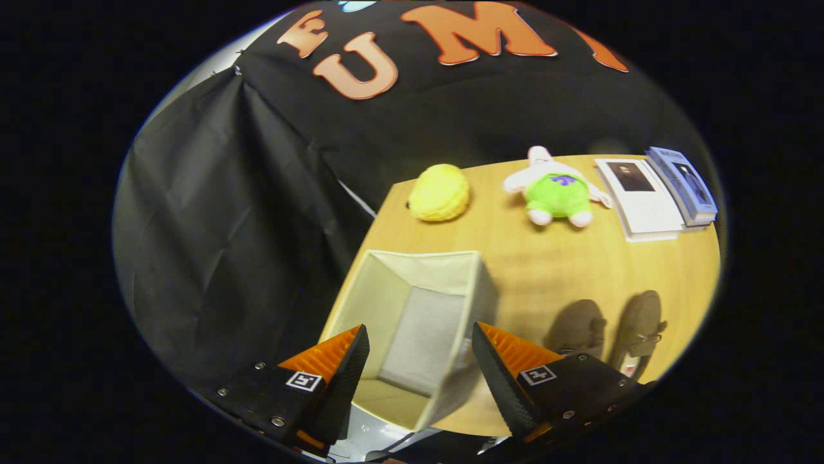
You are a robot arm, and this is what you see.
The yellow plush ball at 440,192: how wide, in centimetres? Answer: My estimate is 14.8 cm.
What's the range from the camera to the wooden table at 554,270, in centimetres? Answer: I'd estimate 31.7 cm.
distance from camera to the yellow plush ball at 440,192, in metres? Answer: I'd say 0.462 m.
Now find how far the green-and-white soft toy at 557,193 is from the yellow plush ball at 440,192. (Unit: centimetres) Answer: I'd say 25.3 cm.
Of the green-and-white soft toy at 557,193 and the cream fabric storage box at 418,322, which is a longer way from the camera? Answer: That's the cream fabric storage box.
